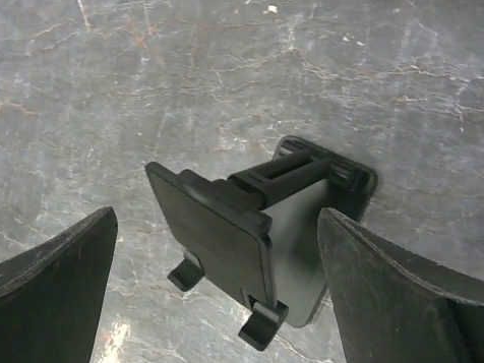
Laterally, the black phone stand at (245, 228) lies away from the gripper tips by one centimetre right.
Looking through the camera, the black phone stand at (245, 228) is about fifteen centimetres away.
